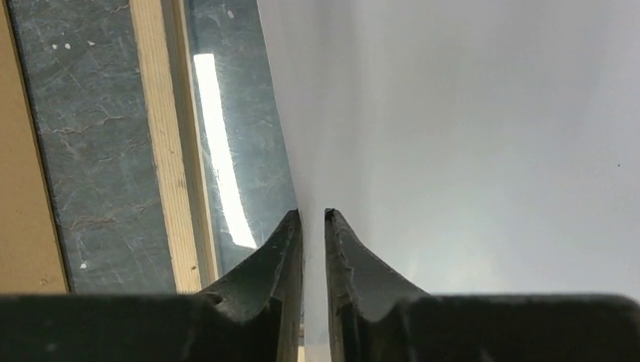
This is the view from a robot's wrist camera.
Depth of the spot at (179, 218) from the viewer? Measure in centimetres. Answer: About 22.5 cm.
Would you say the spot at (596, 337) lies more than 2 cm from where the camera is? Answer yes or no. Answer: Yes.
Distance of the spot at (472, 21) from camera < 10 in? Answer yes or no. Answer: Yes.
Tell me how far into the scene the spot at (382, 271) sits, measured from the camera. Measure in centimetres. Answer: It's about 9.2 cm away.
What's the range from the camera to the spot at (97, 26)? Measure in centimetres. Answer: Depth: 21.5 cm.
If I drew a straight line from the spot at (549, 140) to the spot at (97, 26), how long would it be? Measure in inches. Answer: I get 9.2 in.
